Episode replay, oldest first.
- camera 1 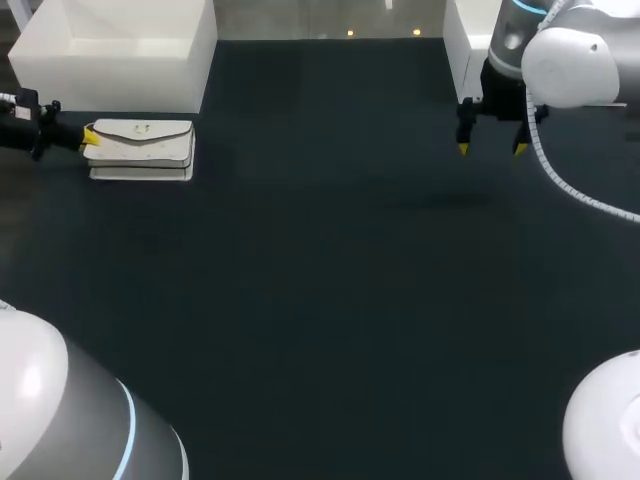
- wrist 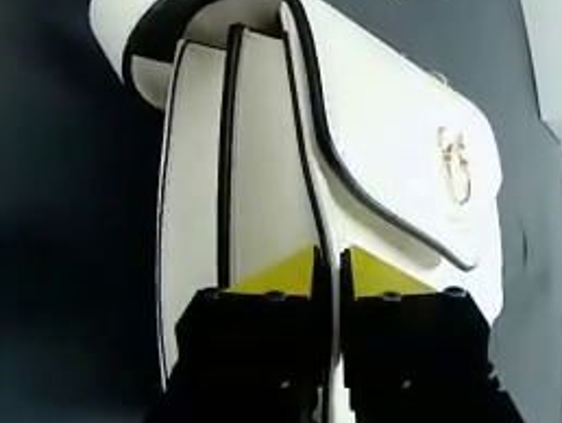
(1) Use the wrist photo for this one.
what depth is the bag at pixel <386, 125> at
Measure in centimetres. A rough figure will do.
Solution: 13
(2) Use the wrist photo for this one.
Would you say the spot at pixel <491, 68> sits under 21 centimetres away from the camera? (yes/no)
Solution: no
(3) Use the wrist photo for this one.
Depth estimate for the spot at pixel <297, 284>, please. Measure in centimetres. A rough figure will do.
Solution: 10
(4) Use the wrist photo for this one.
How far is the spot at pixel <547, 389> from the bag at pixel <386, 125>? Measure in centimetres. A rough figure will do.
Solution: 81
